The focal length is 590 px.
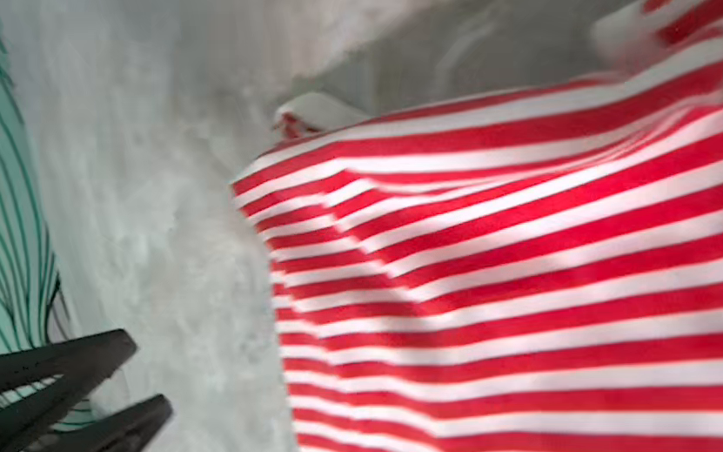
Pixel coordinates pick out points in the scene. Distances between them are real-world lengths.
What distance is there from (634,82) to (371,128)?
7.8cm

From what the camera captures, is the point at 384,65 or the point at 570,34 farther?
the point at 384,65

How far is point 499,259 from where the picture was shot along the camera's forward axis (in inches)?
6.17

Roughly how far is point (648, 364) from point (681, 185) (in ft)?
0.129

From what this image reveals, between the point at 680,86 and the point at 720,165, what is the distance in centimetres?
1.6

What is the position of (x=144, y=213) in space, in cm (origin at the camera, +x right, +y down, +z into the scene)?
(-13.7, -0.9, 41.2)

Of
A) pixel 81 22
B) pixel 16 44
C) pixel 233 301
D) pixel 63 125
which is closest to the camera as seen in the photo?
pixel 233 301

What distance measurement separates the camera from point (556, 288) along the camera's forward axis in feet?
0.476

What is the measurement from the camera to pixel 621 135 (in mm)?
117

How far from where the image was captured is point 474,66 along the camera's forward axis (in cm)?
17.5

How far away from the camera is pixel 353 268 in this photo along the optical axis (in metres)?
0.202

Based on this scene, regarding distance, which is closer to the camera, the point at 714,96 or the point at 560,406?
the point at 714,96

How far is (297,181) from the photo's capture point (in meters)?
0.204

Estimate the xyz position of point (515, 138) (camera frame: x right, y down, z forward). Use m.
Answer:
(0.038, -0.020, 0.136)

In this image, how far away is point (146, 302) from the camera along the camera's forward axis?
0.448 meters

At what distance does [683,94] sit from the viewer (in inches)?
4.17

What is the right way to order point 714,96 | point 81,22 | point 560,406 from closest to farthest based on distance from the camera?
point 714,96 → point 560,406 → point 81,22

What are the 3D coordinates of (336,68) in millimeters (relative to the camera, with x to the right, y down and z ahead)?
(-8, -57, 226)

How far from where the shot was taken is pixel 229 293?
0.345m

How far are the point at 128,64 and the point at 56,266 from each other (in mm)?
358

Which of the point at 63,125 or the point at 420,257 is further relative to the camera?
the point at 63,125

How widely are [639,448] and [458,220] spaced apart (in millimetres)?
70

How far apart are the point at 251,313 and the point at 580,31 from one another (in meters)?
0.234
